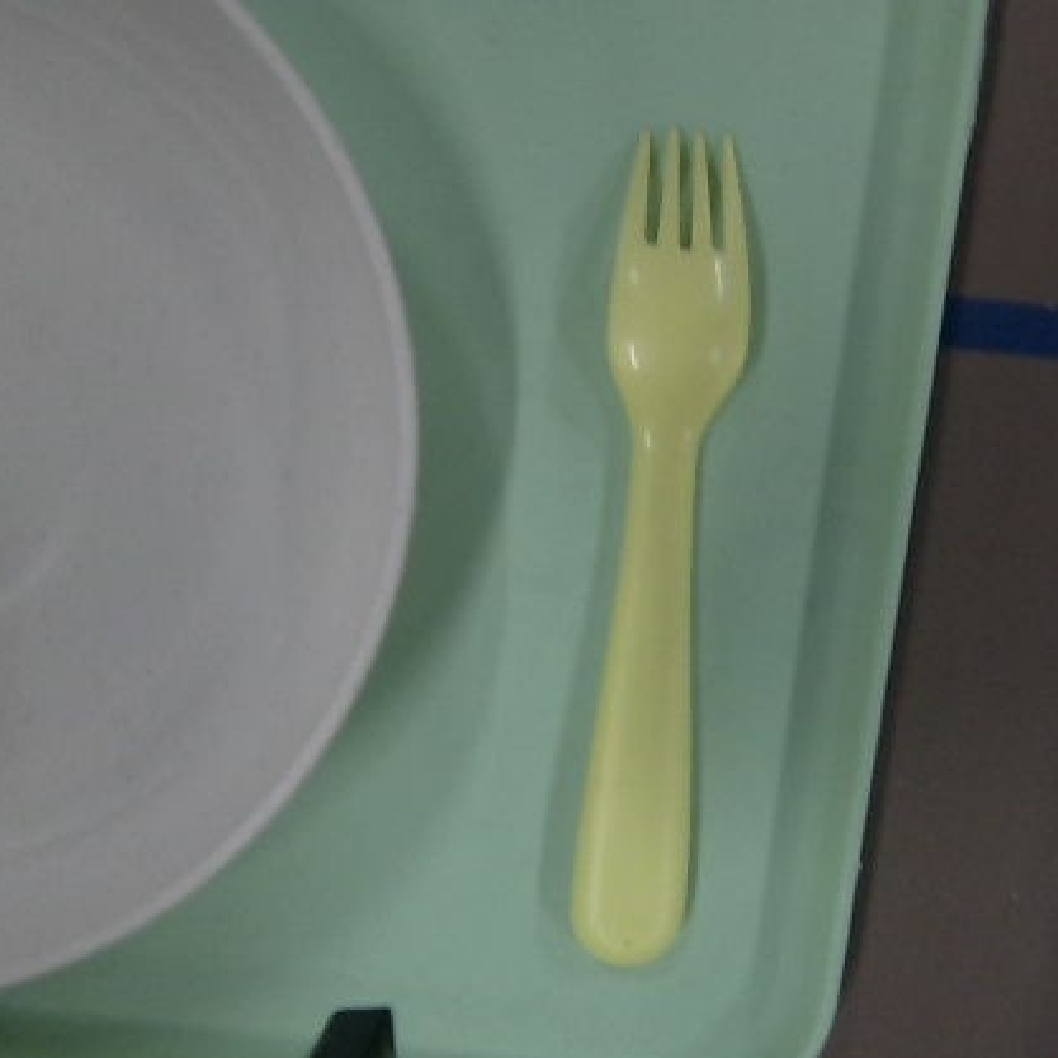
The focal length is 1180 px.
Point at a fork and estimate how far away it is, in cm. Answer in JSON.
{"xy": [681, 303], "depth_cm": 21.5}
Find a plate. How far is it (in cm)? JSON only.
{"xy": [117, 369], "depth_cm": 21.5}
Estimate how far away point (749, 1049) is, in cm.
23.4
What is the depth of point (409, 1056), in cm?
23.3
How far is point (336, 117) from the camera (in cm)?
21.3
